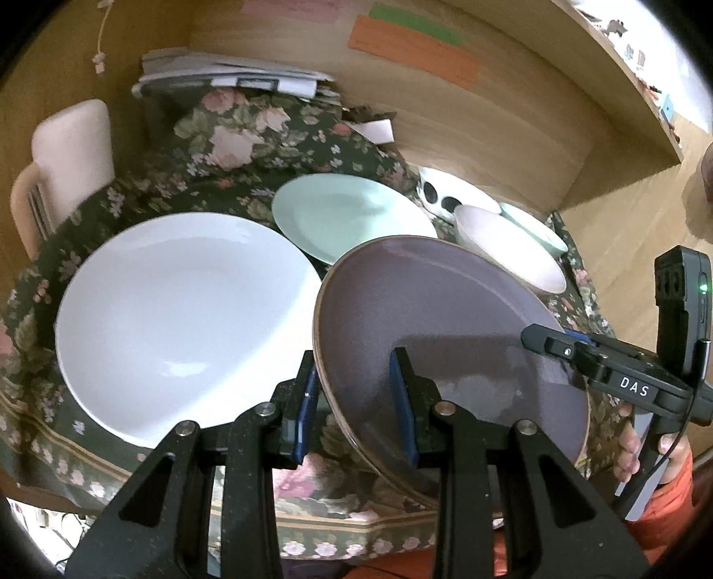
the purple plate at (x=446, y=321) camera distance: 176 millimetres
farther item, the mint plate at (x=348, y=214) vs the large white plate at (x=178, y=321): The mint plate
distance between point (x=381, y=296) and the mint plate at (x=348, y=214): 175 millimetres
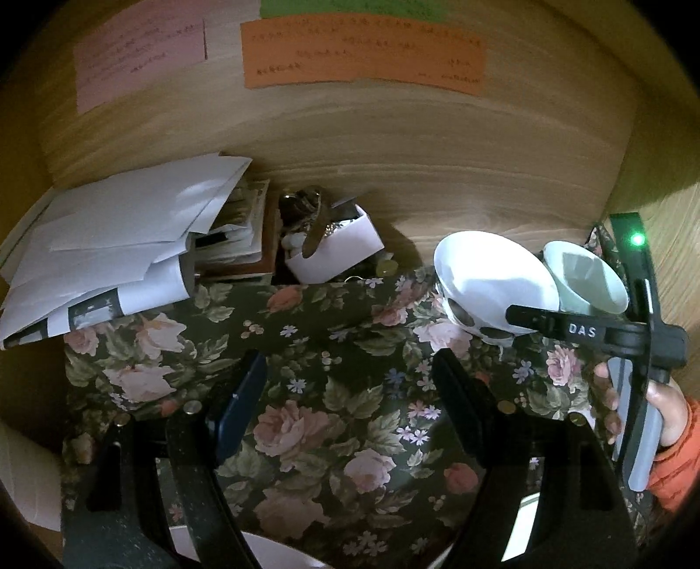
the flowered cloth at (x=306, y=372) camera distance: 216 millimetres
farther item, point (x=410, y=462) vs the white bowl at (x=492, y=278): The white bowl at (x=492, y=278)
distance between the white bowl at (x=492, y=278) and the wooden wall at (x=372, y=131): 214 millimetres
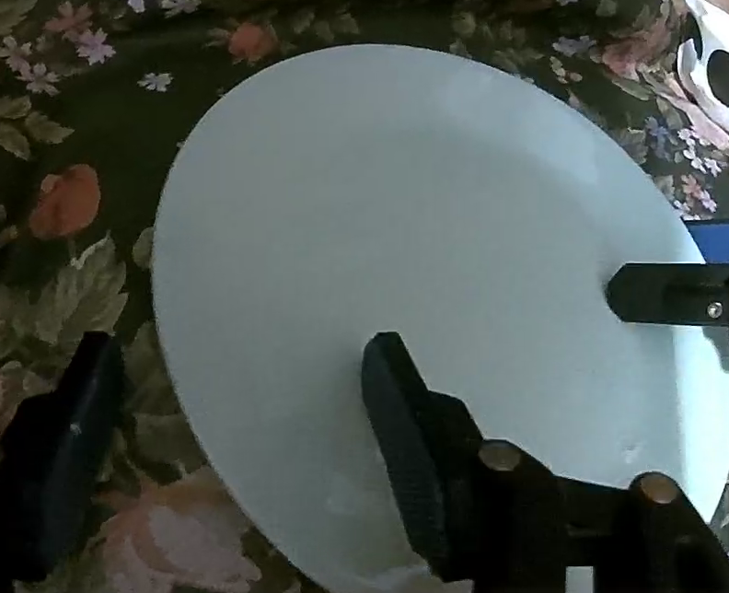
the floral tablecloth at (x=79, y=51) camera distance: 155 millimetres
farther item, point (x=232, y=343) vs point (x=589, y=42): Point (x=589, y=42)
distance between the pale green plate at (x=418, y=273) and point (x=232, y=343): 57 millimetres
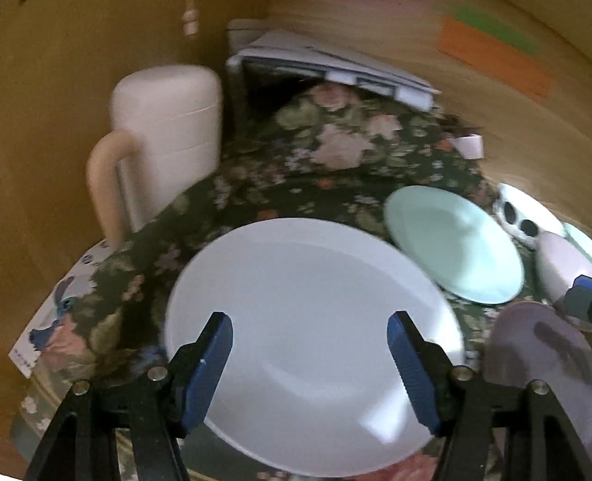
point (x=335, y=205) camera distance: 302 millimetres
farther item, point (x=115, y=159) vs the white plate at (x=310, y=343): The white plate at (x=310, y=343)
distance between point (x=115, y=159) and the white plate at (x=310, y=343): 171 millimetres
